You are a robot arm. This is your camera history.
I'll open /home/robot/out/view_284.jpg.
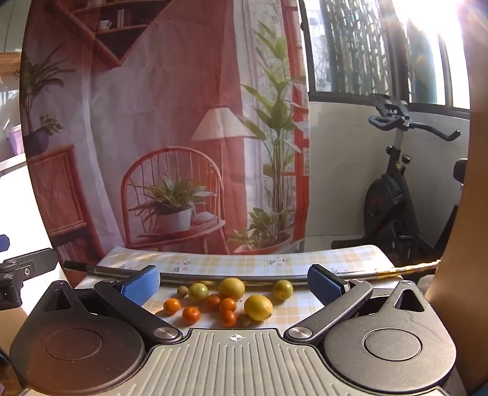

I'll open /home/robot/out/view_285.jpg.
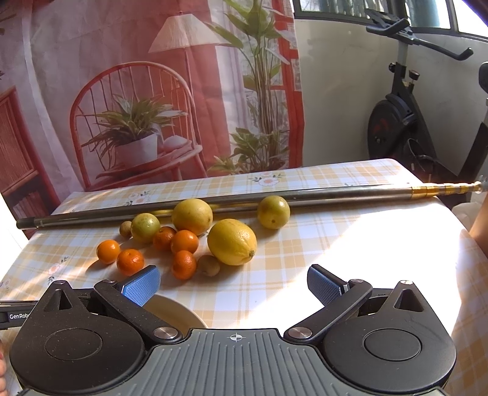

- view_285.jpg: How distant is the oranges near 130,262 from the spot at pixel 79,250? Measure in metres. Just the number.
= 0.165
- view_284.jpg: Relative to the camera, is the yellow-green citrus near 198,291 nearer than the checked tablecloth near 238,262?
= yes
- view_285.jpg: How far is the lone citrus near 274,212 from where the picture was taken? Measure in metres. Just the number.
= 0.304
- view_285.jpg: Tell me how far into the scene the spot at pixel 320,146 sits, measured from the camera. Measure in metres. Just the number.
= 1.317
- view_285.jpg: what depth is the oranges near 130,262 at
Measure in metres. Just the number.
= 0.274
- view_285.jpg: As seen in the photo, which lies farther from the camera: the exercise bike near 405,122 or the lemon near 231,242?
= exercise bike
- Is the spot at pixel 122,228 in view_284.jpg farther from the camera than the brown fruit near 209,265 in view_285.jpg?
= yes
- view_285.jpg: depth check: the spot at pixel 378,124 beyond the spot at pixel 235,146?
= yes
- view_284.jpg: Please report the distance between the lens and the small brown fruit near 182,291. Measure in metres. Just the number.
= 0.521
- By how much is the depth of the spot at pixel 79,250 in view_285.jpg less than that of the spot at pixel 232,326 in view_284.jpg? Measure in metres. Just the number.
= 0.085
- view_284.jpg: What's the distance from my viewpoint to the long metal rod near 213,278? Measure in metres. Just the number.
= 0.550
